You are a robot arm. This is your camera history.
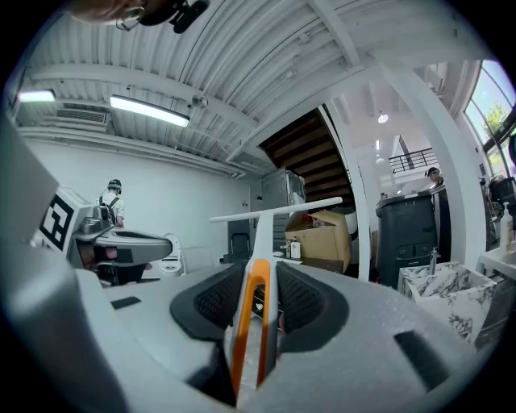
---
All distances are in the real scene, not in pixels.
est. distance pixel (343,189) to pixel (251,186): 2.55 m
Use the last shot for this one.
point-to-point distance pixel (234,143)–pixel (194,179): 1.28 m
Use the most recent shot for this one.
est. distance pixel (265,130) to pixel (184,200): 2.20 m
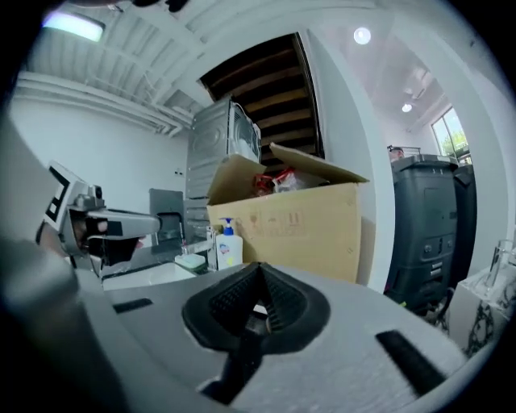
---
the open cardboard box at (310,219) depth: 0.29 m
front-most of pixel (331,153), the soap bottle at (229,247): The soap bottle at (229,247)
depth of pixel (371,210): 0.44 m
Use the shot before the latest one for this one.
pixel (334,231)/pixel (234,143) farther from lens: Pixel (234,143)
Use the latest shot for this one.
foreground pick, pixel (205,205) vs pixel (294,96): Pixel (205,205)
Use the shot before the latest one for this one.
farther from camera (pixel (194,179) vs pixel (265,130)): Pixel (194,179)
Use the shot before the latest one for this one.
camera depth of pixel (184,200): 2.45 m
